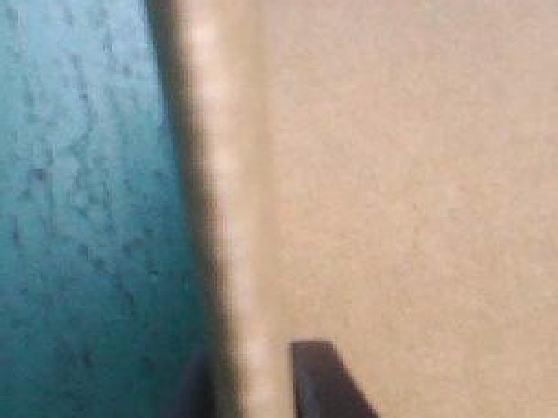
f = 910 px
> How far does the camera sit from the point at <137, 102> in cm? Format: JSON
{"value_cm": 28.5}
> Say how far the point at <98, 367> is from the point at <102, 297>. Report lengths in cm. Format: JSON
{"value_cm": 2.1}
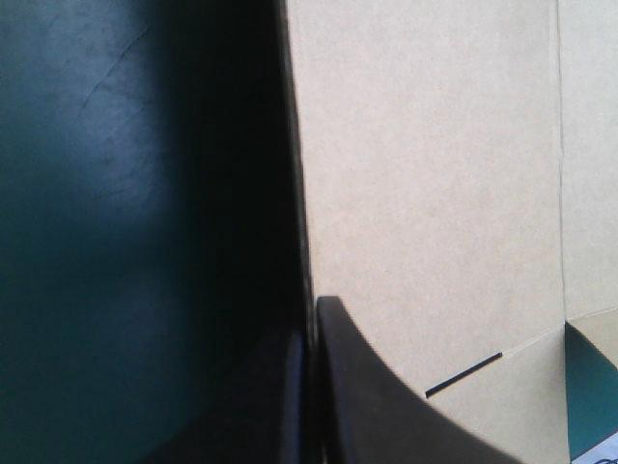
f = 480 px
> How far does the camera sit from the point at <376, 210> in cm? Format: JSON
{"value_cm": 22.6}
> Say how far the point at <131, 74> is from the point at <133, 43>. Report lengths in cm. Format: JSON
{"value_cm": 1.1}
